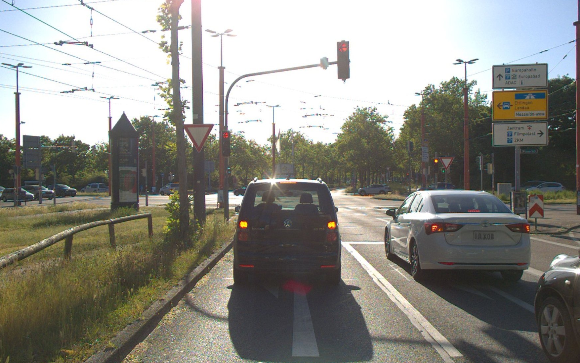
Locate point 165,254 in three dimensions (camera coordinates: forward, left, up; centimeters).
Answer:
(990, 231, -129)

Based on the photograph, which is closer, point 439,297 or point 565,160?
point 439,297

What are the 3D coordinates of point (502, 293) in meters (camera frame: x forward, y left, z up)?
(7.69, -3.07, -1.54)

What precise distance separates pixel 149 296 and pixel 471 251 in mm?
4738

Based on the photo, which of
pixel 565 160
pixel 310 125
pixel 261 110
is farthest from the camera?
pixel 565 160

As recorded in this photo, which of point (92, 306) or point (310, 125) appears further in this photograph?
point (310, 125)

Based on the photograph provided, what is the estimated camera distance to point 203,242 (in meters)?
12.5

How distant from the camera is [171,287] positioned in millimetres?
7414

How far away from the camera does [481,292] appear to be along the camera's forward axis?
779 cm

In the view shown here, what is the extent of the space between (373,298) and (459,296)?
4.12 ft

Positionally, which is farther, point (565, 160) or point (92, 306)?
point (565, 160)

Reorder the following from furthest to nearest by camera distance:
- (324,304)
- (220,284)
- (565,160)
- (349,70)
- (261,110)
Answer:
(565,160) > (261,110) > (349,70) > (220,284) > (324,304)

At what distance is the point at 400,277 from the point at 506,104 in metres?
15.7

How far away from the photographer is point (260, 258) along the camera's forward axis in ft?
26.2

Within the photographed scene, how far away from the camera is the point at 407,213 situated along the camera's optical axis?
10.3m

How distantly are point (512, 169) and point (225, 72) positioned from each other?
49.5 metres

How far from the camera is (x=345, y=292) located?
25.7ft

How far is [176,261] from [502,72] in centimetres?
1810

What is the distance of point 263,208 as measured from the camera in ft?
31.7

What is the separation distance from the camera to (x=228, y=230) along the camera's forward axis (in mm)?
14546

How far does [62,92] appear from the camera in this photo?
22330 mm

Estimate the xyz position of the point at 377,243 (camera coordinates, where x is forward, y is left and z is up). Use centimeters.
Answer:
(1476, -241, -164)

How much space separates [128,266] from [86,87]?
599 inches
